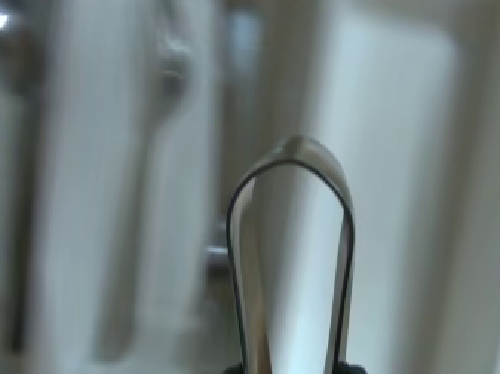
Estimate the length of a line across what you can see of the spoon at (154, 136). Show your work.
Real size: about 17.9 cm
Edge pixels: (120, 357), (175, 5)
Apparent size = sqrt((175 - 120)^2 + (357 - 5)^2) = 356 px
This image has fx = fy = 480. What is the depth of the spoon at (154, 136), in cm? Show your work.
Depth = focal length * real size / apparent size = 480 * 17.9 / 356 = 24.1 cm
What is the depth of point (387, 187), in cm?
24.6
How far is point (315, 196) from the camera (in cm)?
24.6
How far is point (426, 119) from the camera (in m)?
0.243
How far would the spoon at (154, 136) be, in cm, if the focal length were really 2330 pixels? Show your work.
Depth = focal length * real size / apparent size = 2330 * 17.9 / 356 = 117.2 cm
